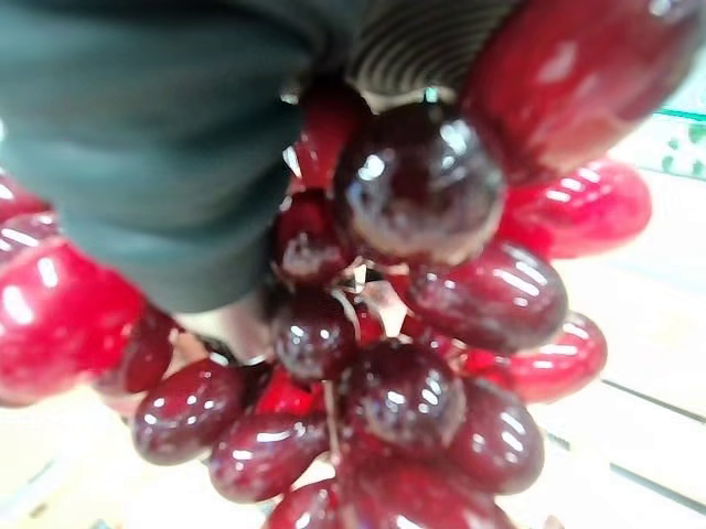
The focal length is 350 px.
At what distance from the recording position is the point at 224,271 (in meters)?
0.063

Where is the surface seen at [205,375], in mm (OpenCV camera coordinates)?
(-34, 25, 91)

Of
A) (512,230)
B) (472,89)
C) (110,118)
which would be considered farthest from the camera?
(512,230)

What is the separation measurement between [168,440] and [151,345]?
0.024 m

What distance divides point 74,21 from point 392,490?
8.6 centimetres

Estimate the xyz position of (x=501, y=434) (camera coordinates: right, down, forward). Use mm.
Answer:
(40, 37, 84)

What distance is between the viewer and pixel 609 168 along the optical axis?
7.8cm

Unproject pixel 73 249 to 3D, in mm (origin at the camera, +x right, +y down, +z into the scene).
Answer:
(-53, -6, 71)

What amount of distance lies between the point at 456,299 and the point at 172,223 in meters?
0.055

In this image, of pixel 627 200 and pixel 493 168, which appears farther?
pixel 627 200

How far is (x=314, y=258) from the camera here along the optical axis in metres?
0.077

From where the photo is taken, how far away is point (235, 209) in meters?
0.056

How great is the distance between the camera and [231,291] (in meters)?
0.069

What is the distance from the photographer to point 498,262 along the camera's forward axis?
71 millimetres

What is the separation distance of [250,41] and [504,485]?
10.1 cm

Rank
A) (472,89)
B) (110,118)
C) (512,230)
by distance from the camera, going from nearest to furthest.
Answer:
(110,118) → (472,89) → (512,230)

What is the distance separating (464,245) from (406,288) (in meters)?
0.021

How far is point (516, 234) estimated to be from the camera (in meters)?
0.086

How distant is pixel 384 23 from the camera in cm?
5.7

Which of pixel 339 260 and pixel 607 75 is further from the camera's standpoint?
pixel 339 260

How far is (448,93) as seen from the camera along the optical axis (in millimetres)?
77
